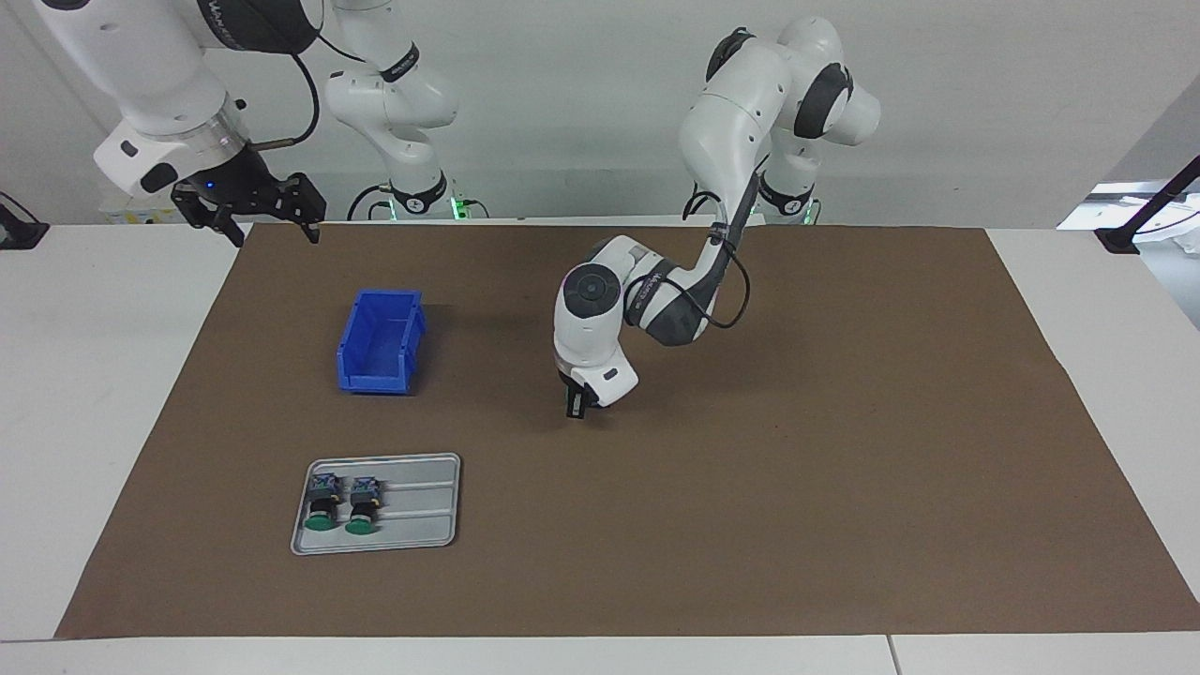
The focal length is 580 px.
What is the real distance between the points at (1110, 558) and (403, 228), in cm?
135.8
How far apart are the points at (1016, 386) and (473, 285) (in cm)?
101.4
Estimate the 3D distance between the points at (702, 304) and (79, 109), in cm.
192.4
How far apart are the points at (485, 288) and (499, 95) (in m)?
0.80
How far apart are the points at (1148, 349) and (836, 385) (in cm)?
62.9
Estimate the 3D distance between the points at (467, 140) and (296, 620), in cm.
140.5
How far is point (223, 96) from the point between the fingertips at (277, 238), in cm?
21.9
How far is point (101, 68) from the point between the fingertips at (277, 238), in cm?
28.6
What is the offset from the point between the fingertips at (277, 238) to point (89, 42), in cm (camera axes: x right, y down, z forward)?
1.9, -9.9, -29.0
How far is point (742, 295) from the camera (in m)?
1.14
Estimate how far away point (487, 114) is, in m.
1.71
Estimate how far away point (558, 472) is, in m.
0.92
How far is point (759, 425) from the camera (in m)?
0.97
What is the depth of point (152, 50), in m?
0.46
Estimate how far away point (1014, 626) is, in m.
0.80
